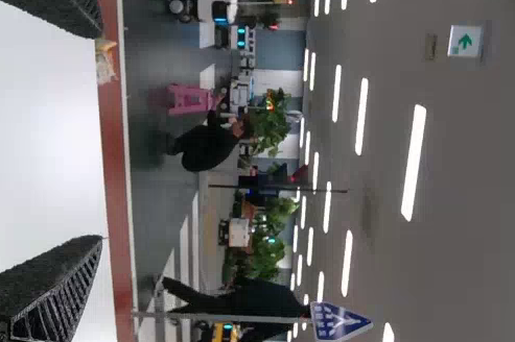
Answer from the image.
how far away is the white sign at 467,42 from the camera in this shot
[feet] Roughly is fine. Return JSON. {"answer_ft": 10}
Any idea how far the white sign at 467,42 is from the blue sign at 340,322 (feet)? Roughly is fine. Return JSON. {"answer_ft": 8}
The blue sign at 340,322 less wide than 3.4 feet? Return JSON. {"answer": true}
